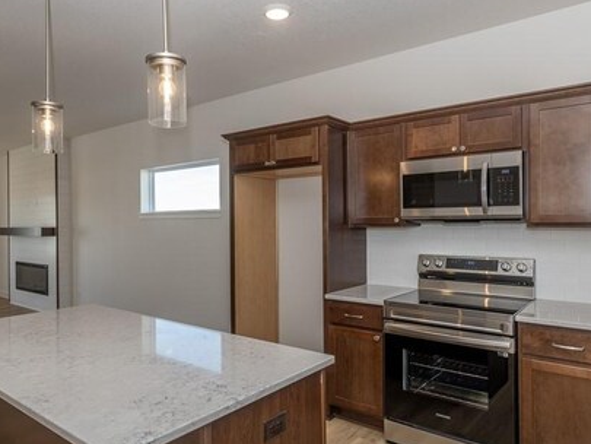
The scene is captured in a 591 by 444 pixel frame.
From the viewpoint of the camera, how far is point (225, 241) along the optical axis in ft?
15.2

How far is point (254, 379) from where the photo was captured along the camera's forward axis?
5.12ft

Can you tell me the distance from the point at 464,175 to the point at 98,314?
96.4 inches

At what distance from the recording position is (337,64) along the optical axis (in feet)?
12.4

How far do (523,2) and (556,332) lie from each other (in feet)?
6.38

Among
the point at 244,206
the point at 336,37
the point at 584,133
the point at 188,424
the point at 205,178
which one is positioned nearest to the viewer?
the point at 188,424

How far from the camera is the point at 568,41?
2870 millimetres

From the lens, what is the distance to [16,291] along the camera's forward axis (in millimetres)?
7896

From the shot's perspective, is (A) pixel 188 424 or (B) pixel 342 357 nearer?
(A) pixel 188 424

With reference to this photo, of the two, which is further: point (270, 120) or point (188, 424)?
point (270, 120)

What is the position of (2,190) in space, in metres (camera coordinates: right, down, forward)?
(-5.83, -0.62, 8.59)

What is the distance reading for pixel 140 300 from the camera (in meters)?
5.57

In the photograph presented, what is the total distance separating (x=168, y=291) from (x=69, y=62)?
272 cm

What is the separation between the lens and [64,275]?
22.1 feet

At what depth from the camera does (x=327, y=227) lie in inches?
128

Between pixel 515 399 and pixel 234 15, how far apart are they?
2.82 meters

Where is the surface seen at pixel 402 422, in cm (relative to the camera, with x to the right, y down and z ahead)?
(68, 129, 289)

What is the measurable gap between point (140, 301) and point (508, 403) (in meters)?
4.39

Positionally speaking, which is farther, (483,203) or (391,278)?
(391,278)

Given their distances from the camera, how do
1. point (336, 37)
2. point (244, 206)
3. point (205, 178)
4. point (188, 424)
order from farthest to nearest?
point (205, 178), point (244, 206), point (336, 37), point (188, 424)

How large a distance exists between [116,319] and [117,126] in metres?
4.13

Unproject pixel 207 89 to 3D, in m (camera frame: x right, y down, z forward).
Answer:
(-0.87, -1.30, 4.35)

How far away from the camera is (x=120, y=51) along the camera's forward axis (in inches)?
132
